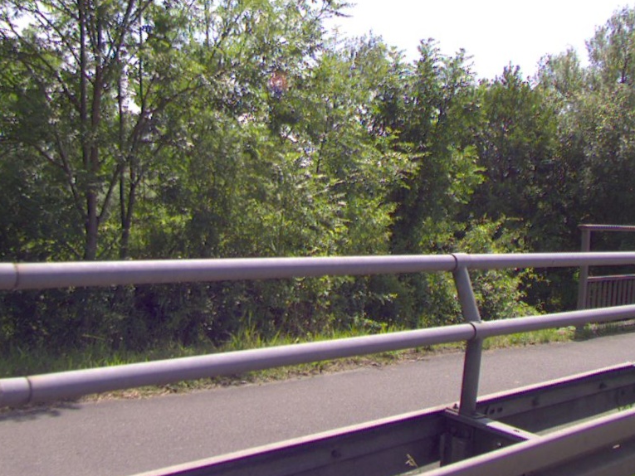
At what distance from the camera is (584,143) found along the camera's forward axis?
4035 centimetres

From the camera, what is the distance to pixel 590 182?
38352 mm

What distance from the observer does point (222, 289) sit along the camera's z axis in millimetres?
10021

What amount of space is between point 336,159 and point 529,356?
4.39m

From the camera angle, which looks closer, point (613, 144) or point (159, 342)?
point (159, 342)

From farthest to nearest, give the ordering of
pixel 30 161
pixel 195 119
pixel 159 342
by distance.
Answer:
pixel 195 119, pixel 30 161, pixel 159 342

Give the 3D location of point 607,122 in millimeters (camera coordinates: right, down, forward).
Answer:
(12869, -5016, 38397)

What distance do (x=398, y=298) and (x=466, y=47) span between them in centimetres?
413

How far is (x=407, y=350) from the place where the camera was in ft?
24.9

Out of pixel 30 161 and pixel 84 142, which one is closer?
pixel 84 142

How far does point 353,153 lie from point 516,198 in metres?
29.0

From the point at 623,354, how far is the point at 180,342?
436 cm

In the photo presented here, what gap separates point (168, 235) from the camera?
8939 millimetres

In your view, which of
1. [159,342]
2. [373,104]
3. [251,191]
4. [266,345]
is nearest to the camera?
[266,345]

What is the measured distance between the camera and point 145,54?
8841 mm

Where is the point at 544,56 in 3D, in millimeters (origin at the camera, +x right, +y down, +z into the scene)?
(12465, -9729, 47289)

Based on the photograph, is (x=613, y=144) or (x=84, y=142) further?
(x=613, y=144)

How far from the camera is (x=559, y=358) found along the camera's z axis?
25.5 ft

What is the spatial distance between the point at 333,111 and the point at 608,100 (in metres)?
31.2

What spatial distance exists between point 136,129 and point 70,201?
4.80 feet

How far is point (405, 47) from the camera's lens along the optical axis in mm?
13728

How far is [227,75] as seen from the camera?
7.61 meters

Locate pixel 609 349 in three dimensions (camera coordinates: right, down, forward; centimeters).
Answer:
(288, 107, 859)
